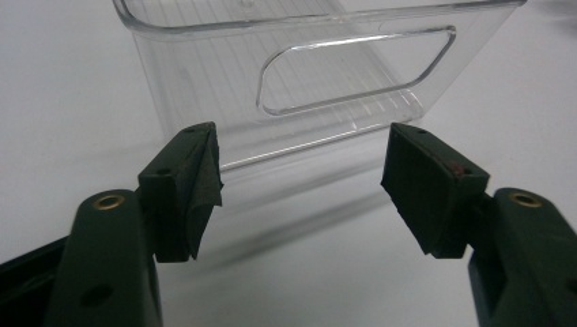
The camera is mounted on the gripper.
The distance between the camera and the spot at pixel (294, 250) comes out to 134 millimetres.
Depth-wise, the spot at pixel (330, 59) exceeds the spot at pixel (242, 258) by 73 millimetres.
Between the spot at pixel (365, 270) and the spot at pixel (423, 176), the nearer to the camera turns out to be the spot at pixel (423, 176).
